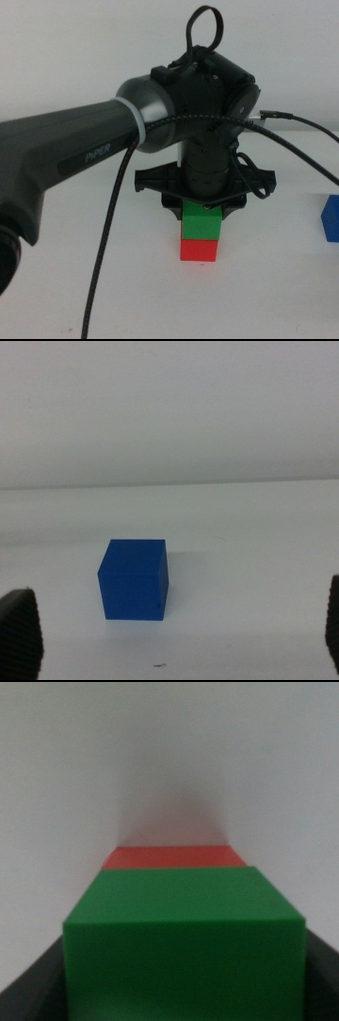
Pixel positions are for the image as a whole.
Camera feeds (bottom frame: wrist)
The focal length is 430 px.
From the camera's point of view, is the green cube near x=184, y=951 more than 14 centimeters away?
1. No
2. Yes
1
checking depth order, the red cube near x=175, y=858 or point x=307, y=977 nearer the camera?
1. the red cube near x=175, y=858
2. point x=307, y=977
2
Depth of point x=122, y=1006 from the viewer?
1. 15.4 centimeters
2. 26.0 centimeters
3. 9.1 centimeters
3
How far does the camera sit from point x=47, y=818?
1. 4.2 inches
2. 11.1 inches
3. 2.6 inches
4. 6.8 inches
4
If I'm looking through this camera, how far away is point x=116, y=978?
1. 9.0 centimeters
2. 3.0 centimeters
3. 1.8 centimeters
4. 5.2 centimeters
1
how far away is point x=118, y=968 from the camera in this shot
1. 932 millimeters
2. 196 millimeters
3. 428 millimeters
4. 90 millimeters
4
